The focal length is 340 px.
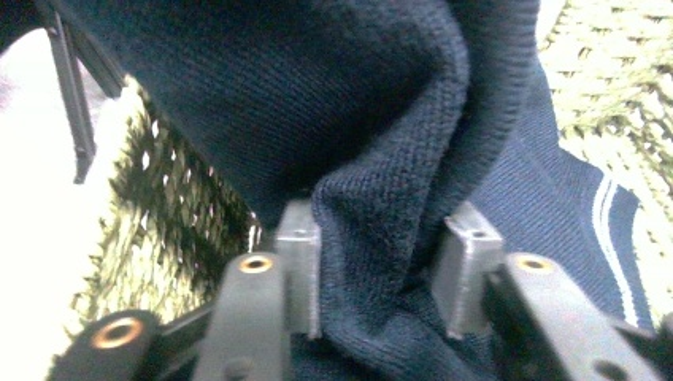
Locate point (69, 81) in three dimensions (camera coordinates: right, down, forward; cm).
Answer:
(-76.7, -31.1, 98.1)

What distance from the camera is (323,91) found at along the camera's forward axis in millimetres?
84

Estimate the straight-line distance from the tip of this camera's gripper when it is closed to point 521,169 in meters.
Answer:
0.07

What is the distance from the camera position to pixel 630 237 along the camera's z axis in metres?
0.16

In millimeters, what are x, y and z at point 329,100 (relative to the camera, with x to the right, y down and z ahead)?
(-2, -22, 85)

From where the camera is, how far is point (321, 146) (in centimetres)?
8.2

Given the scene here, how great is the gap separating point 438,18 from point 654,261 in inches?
7.98

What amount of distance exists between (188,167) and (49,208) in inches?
44.68

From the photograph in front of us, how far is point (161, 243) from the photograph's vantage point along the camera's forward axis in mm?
102

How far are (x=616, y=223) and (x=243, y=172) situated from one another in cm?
16.8

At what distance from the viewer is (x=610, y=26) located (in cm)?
17.5

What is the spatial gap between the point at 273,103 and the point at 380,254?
45 millimetres

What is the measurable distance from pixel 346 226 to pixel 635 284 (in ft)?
0.43

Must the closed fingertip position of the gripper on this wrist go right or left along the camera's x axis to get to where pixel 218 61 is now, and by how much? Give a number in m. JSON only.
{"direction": "left", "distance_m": 0.037}

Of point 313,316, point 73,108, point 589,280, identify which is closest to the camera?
point 313,316

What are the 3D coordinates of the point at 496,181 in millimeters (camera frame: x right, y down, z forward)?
(58, -3, 124)

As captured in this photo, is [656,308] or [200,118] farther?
[656,308]

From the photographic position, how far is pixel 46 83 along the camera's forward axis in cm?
123.7

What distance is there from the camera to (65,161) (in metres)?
1.05

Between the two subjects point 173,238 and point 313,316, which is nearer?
point 313,316

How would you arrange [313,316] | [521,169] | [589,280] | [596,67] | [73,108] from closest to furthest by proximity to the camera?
[313,316] < [589,280] < [521,169] < [596,67] < [73,108]

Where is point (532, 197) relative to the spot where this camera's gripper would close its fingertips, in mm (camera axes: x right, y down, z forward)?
(63, -4, 15)

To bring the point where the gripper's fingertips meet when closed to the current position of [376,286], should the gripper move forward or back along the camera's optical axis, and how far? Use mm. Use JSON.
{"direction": "back", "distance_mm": 29}

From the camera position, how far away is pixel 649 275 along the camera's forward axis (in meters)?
0.18

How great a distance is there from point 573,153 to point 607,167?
0.066 ft

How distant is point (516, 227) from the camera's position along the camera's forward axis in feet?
0.34

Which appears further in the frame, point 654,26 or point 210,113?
point 654,26
